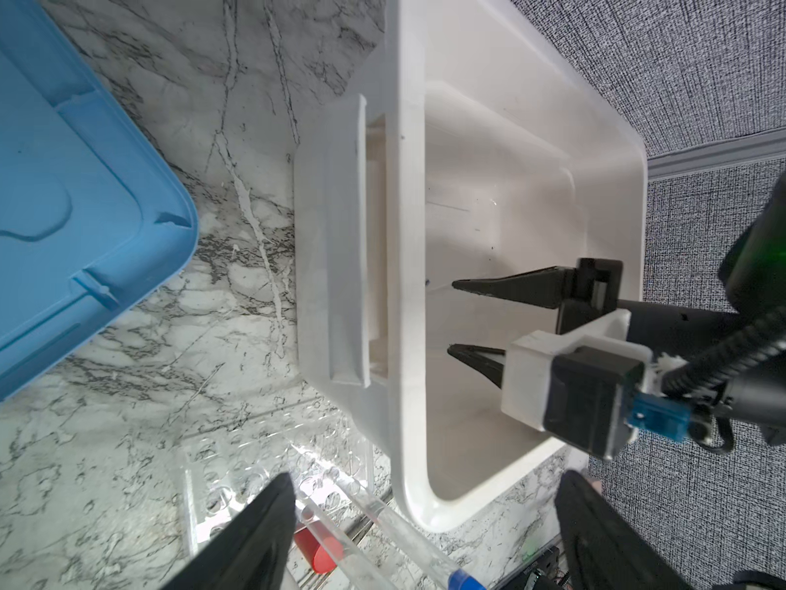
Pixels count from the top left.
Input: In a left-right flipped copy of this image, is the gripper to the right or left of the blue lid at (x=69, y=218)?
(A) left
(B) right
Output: A
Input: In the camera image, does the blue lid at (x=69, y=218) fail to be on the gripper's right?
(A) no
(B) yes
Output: B
